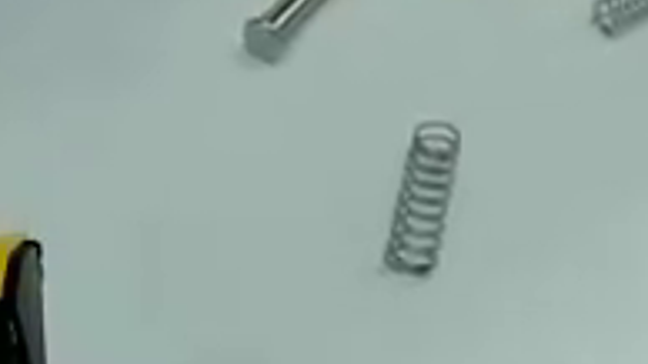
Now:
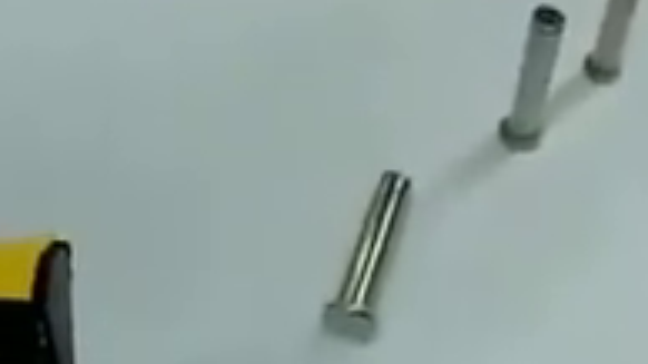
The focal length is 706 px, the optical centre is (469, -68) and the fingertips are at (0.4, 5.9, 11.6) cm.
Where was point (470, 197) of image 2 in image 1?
out of view
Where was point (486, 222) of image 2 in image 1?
[397, 6]
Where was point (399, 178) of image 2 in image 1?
out of view
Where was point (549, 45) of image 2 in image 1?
out of view
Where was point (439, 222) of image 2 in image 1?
out of view
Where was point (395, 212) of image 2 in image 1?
out of view
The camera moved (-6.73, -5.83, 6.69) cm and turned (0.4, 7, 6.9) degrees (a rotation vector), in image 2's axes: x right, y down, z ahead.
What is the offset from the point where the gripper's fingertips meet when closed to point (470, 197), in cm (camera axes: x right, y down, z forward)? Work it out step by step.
Same point in image 1: out of view, so can't triangulate
Estimated depth ≈ 23.3 cm
Right of the camera ≈ 0.1 cm
Down from the camera ≈ 9.2 cm
From the fingertips = (right, down, depth) - fingertips = (0.1, 9.2, 23.3) - (0.4, 5.9, 11.6) = (-0.3, 3.3, 11.7) cm
Between the fingers? no
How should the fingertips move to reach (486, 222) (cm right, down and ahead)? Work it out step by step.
Same point in image 1: (397, 6)
Lens distortion: too large to triangulate
Estimated depth ≈ 22.4 cm
Right of the camera ≈ 0.6 cm
Down from the camera ≈ 9.8 cm
From the fingertips = (right, down, depth) - fingertips = (0.6, 9.8, 22.4) - (0.4, 5.9, 11.6) = (0.2, 3.9, 10.8) cm
Between the fingers? no
